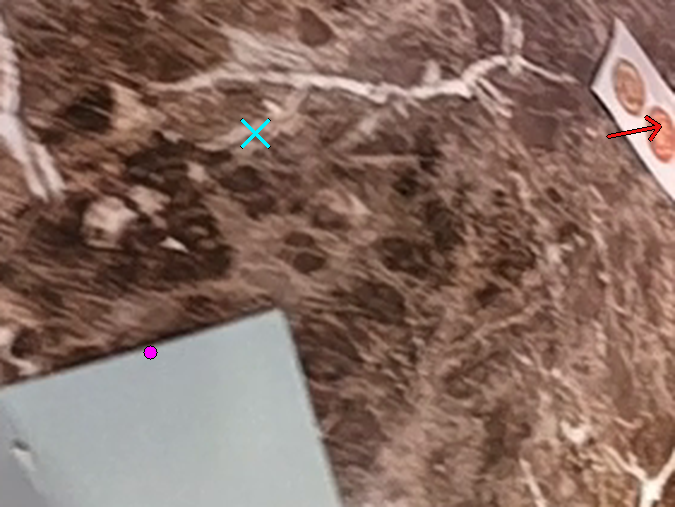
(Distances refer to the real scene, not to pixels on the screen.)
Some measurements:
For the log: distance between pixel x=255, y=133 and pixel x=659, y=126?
10.5 inches
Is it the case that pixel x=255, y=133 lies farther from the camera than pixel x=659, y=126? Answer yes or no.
No
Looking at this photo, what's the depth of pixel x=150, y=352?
9.2 inches
